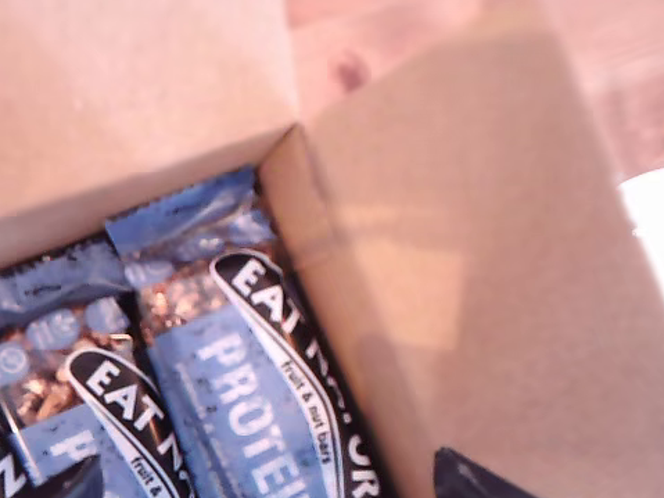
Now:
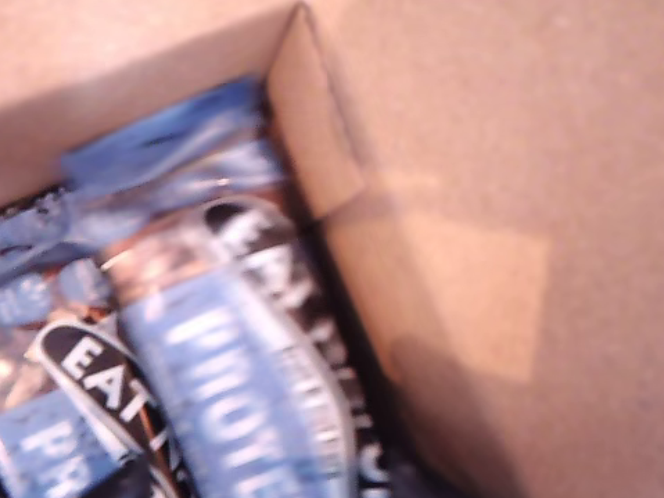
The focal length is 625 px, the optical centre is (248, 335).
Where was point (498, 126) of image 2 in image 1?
[431, 213]
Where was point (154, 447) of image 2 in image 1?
[161, 451]
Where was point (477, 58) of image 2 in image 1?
[417, 169]
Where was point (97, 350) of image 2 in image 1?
[116, 371]
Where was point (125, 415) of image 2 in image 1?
[138, 425]
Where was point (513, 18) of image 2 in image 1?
[440, 147]
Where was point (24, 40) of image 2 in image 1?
[112, 143]
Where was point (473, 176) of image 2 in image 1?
[415, 245]
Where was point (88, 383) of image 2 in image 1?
[107, 398]
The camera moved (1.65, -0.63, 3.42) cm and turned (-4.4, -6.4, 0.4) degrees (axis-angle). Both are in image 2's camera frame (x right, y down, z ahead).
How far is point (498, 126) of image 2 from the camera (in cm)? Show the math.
In image 1: (431, 213)
Lens distortion: small
Without the rotation = (431, 213) rotated by (4.4, 6.4, -0.4) degrees = (513, 155)
Shift in y = 155 - 126 = 29 px
Pixels from centre = 155 - 335 = -180 px
Depth = (focal length * move down - pixels from centre * move ahead) / shift = (625 * (-0.63) - (-180) * 3.42) / 29 = (-393.75 - (-615.6)) / 29 = 221.85 / 29 = 7.6 cm
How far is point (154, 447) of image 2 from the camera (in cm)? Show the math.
In image 1: (161, 451)
Lens distortion: small
Without the rotation = (161, 451) rotated by (4.4, 6.4, -0.4) degrees = (233, 401)
Shift in x = 233 - 154 = 79 px
Pixels from centre = 233 - 248 = -15 px
Depth = (focal length * move right - pixels from centre * move ahead) / shift = (625 * 1.65 - (-15) * 3.42) / 79 = (1031.25 - (-51.3)) / 79 = 1082.55 / 79 = 13.7 cm
